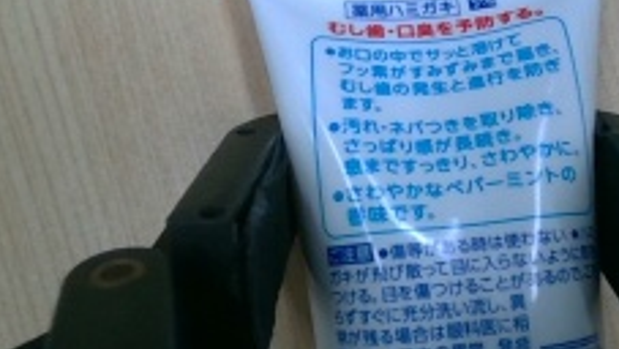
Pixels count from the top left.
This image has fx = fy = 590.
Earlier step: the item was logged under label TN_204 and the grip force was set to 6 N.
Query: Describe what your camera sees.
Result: A white tube printed with blue and red Japanese text is between two dark gripper fingers. Behind it is a pale surface that looks like wood. The picture is slightly blurry.
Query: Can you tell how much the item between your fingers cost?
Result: No, the photo doesn't show its price.
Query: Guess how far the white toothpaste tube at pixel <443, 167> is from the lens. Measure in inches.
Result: 3.0 inches
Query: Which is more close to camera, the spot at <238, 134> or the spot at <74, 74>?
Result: the spot at <238, 134>
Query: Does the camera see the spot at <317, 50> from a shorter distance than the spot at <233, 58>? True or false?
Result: true
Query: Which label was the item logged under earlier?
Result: TN_204
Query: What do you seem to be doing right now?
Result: I seem to be gripping or about to grip a white tube with Japanese text on it.
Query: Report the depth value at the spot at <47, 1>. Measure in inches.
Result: 4.5 inches
